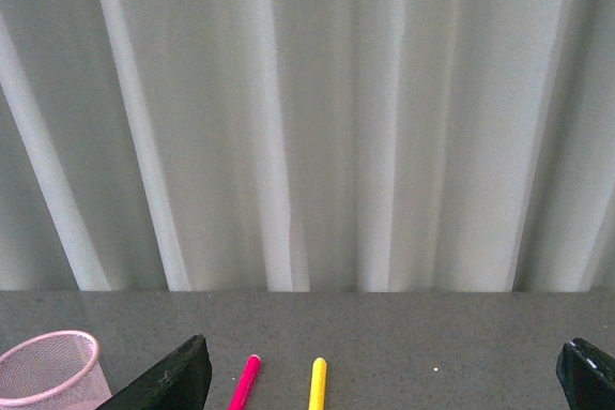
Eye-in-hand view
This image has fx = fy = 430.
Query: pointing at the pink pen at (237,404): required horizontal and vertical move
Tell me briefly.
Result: 12.0 centimetres left and 29.2 centimetres down, roughly.
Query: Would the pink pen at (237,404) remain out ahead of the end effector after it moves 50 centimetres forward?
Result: no
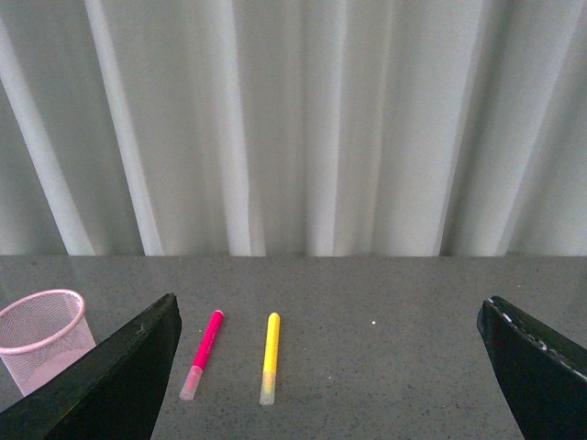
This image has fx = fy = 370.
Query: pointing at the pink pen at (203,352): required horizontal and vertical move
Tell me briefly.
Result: 12.1 centimetres left and 29.2 centimetres down, roughly.
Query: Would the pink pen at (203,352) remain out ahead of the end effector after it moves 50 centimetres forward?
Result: no
